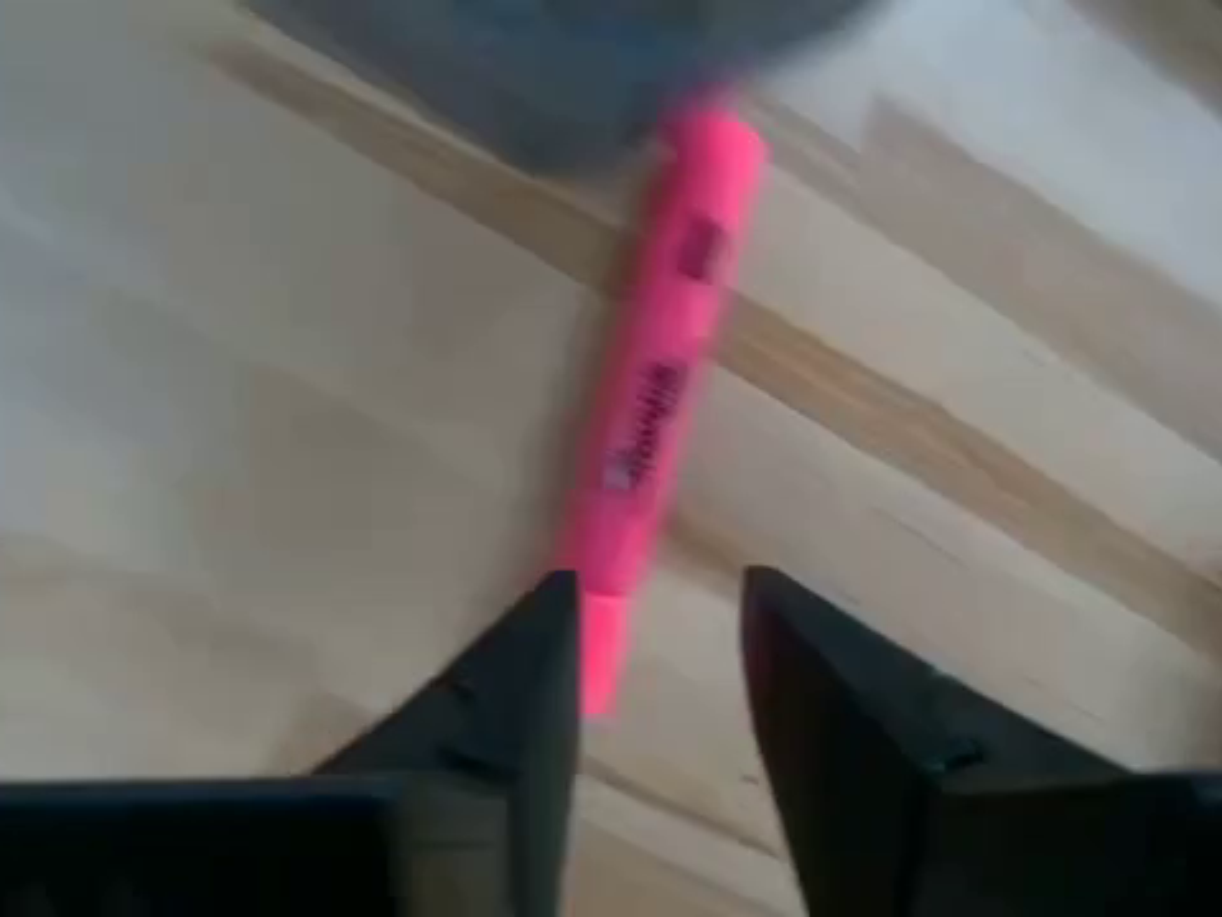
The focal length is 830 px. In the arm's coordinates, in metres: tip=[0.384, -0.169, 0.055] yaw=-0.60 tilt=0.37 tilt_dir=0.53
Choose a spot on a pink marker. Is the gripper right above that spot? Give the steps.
Pink marker: pixel (647, 421)
Where the gripper would land: (597, 545)
Gap right in the image ≈ 0.011 m
Gap up in the image ≈ 0.025 m
Image right, in the arm's axes = (cos(yaw), sin(yaw)) = (cos(-0.60), sin(-0.60)) = (0.825, -0.565)
Image up, in the arm's axes = (-sin(yaw), cos(yaw)) = (0.565, 0.825)
Move = gap right × image right + gap up × image up = 0.011 × (0.825, -0.565) + 0.025 × (0.565, 0.825) = (0.023, 0.014) m
New position = tip + move = (0.384, -0.169) + (0.023, 0.014) = (0.407, -0.155) m
Distance to move = √(0.023² + 0.014²) = 0.027 m
Lined up (within 0.02 m)? 0.027 ≥ 0.02, so no
